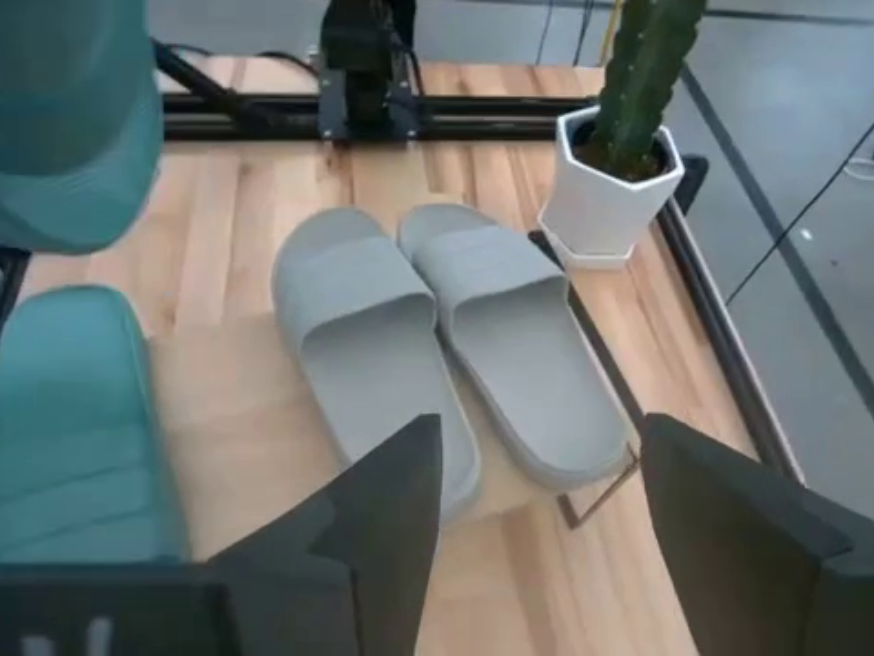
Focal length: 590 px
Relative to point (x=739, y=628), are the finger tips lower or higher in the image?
In the image, the finger tips appear higher than point (x=739, y=628).

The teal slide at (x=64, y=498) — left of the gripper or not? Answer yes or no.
Yes

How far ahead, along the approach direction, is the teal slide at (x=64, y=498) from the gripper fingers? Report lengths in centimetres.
15.6cm ahead.

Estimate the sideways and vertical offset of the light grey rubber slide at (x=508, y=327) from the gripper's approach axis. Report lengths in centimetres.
It's 0.1cm left and 9.1cm down in the gripper's frame.

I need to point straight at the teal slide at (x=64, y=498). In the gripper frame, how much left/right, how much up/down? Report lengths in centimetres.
The alignment correction needed for the teal slide at (x=64, y=498) in the tool frame is 23.4cm left and 13.1cm down.

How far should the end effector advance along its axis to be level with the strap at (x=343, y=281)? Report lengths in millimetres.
I'd say 282mm.

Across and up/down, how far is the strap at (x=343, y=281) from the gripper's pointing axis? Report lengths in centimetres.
To line the gripper up with the strap at (x=343, y=281) in its own frame, it should move 11.2cm left and 5.1cm down.

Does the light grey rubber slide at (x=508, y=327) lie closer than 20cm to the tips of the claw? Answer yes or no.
No

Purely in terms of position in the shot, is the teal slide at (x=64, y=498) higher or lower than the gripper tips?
In the shot, the teal slide at (x=64, y=498) appears lower than the gripper tips.

